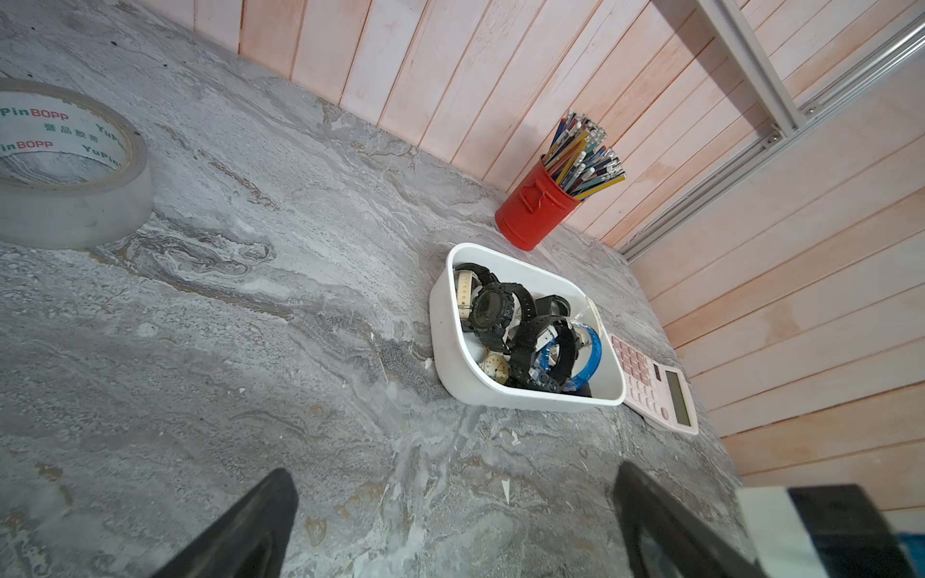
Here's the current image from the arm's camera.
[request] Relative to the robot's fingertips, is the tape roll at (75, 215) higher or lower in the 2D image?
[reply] higher
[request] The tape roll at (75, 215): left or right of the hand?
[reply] left
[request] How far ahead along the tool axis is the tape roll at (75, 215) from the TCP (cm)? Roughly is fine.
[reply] 14
